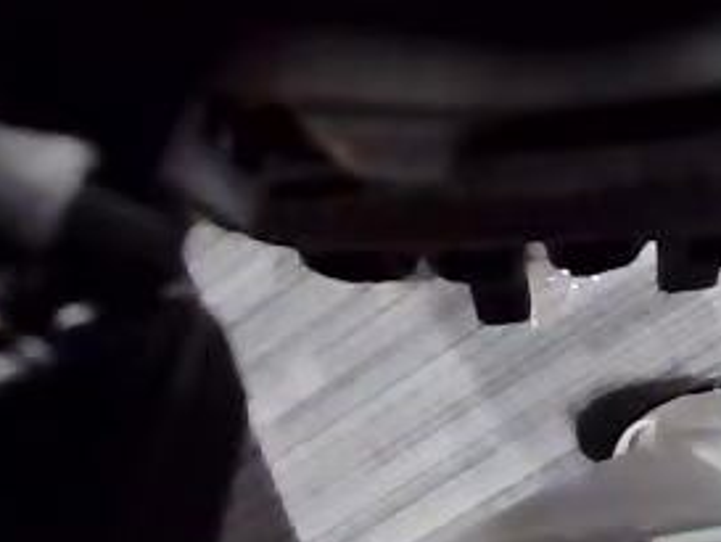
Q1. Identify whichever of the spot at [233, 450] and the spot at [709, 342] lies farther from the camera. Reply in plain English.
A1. It would be the spot at [709, 342].

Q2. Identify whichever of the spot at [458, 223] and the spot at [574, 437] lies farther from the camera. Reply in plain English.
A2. It would be the spot at [574, 437].

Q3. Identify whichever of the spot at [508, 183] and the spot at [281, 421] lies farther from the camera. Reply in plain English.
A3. It would be the spot at [281, 421].

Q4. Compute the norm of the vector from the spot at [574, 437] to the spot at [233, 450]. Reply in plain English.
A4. roughly 568 mm

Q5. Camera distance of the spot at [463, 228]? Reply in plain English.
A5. About 71 mm from the camera.

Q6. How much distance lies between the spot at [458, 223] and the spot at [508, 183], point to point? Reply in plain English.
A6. Around 8 mm, point to point.

